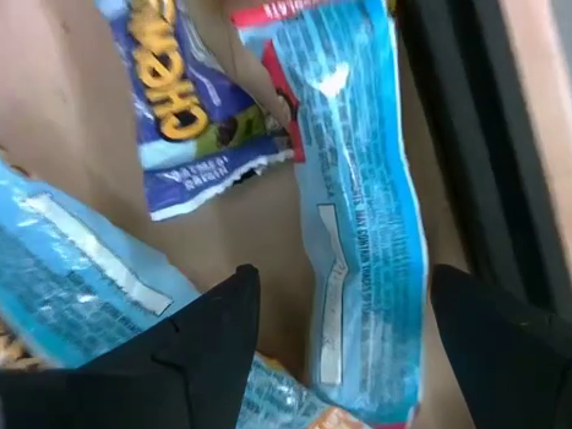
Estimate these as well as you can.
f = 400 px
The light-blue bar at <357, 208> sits 2.7 centimetres from the gripper's fingertips.
